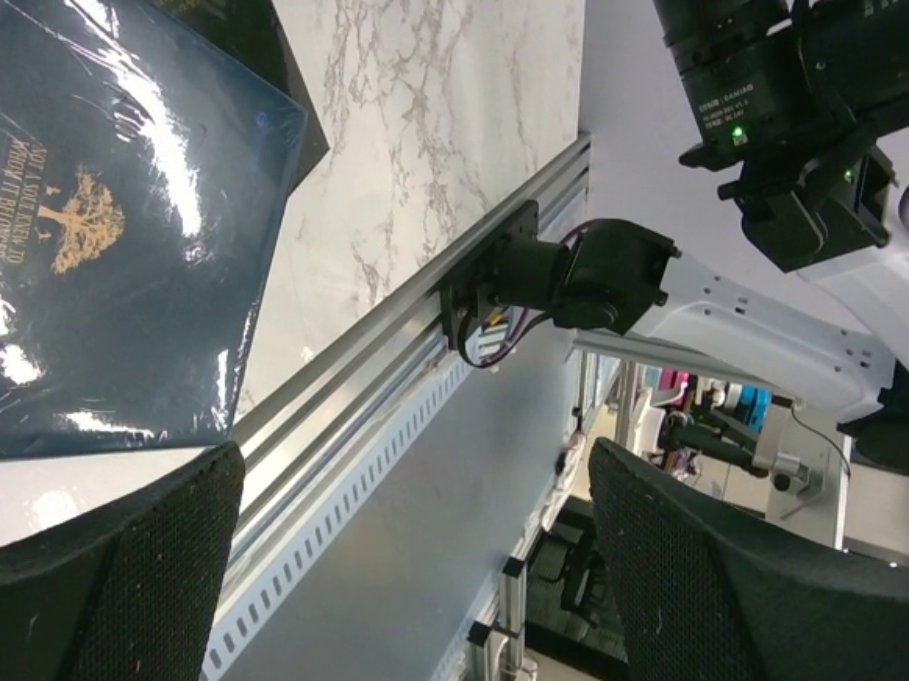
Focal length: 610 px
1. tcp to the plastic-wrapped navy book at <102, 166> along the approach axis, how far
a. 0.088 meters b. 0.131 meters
a
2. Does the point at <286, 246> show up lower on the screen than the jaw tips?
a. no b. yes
a
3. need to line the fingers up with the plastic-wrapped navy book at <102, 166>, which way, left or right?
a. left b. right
a
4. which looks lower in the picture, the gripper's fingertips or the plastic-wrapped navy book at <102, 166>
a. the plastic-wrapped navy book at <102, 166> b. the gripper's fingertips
b
